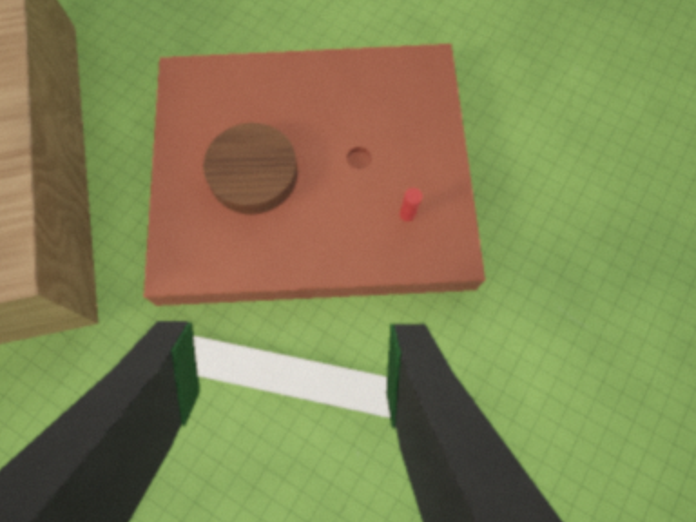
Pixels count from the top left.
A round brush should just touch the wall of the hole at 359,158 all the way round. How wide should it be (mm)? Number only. 11
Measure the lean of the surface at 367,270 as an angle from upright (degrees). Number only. 90
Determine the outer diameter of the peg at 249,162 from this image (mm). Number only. 38
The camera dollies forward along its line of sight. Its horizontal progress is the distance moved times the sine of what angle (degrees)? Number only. 21
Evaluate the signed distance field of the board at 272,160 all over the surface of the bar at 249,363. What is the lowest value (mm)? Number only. 14
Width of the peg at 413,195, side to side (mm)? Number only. 7
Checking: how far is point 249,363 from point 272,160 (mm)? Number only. 82
